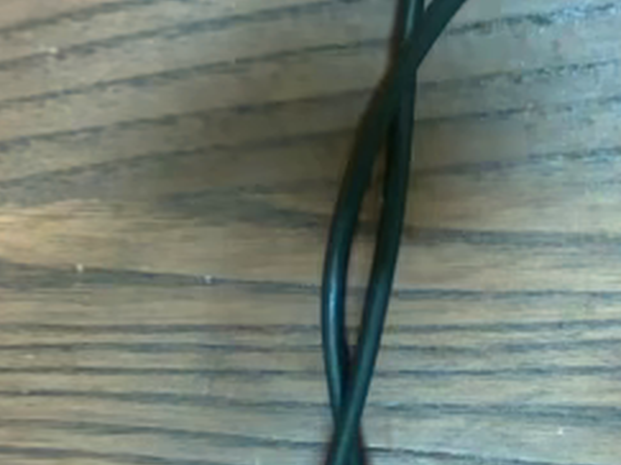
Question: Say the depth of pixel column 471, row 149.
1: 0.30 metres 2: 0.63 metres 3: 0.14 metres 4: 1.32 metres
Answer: 3

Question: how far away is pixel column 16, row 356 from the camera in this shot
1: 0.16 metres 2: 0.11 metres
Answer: 1

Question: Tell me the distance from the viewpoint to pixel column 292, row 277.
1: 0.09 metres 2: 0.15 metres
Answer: 2

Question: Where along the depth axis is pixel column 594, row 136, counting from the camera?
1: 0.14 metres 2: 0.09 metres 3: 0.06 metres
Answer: 1

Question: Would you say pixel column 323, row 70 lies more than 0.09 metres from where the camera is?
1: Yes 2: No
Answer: 1

